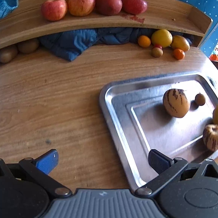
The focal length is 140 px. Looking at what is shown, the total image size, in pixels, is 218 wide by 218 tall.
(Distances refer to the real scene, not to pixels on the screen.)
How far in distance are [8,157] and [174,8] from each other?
0.62m

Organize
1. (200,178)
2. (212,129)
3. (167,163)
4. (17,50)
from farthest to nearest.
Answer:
1. (17,50)
2. (212,129)
3. (167,163)
4. (200,178)

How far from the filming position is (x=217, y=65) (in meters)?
1.26

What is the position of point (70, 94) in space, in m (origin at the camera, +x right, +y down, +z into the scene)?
(-0.071, -0.027, 0.250)

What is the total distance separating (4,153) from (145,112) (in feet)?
0.85

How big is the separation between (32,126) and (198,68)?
45.0 centimetres

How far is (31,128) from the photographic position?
20.7 cm

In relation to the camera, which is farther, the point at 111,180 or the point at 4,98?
the point at 4,98

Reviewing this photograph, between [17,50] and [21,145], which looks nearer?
[21,145]

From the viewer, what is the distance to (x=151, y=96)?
27.0 centimetres

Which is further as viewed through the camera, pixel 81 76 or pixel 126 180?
pixel 81 76

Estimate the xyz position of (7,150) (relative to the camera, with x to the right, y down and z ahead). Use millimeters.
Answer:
(-167, 66, 181)

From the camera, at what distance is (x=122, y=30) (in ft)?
1.06

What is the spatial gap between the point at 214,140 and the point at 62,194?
0.838ft

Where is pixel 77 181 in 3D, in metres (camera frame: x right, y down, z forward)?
(-0.045, 0.104, 0.178)

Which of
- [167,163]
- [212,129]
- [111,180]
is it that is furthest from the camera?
[212,129]

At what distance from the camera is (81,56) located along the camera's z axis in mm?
306

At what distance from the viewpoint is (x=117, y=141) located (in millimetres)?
203

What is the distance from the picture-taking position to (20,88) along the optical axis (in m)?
0.24

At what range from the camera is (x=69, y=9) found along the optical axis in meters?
0.26

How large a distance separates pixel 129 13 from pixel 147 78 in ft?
0.69

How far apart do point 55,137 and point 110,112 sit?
0.10 metres

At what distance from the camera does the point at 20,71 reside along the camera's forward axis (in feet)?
0.87
